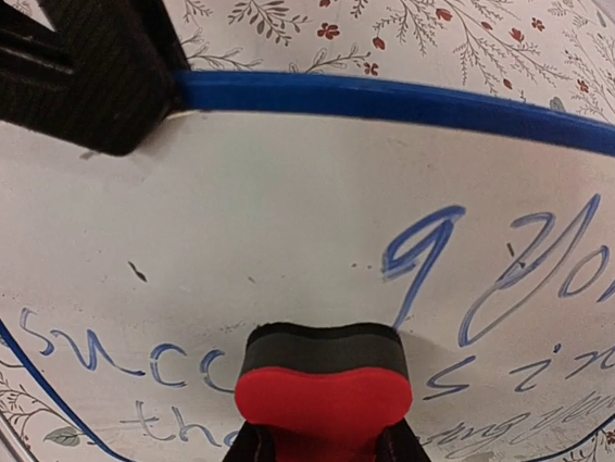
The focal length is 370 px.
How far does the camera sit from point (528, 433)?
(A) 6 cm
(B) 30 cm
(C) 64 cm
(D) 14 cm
D
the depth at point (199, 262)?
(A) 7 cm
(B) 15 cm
A
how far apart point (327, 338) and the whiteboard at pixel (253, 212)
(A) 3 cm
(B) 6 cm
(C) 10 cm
A
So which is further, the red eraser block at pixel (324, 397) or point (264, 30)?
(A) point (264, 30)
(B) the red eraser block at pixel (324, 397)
A
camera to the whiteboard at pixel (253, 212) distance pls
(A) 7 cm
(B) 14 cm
A
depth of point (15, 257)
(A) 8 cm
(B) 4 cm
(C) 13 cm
A
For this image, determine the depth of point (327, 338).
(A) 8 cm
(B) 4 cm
A
